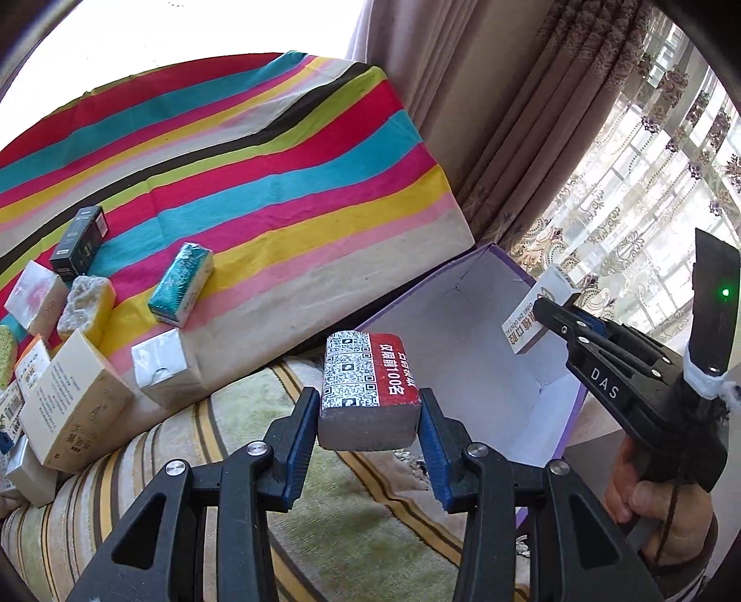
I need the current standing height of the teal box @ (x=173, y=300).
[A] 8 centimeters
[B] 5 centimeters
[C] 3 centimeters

[C]

